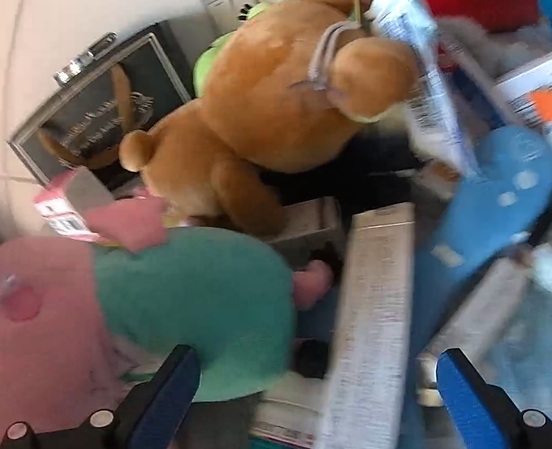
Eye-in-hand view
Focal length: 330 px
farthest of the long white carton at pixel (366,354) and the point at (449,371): long white carton at pixel (366,354)
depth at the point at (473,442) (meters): 0.063
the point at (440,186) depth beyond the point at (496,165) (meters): 0.035
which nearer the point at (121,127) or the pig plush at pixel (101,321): pig plush at pixel (101,321)
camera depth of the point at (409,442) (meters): 0.116
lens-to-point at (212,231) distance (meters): 0.145
